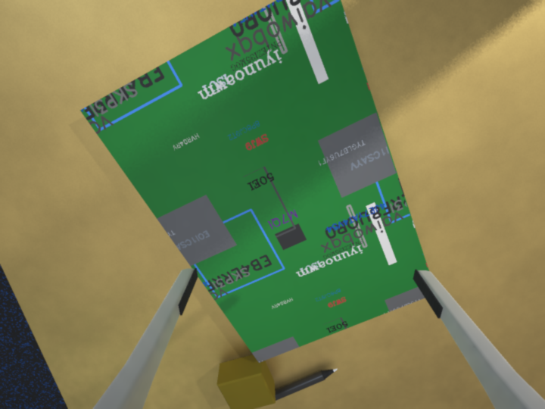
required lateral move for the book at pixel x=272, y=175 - left
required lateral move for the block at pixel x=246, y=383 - left
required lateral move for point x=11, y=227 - left
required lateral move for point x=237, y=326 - left
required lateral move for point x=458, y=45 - right
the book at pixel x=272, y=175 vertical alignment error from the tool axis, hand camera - up: 1.9 cm
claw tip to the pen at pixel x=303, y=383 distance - 21.9 cm
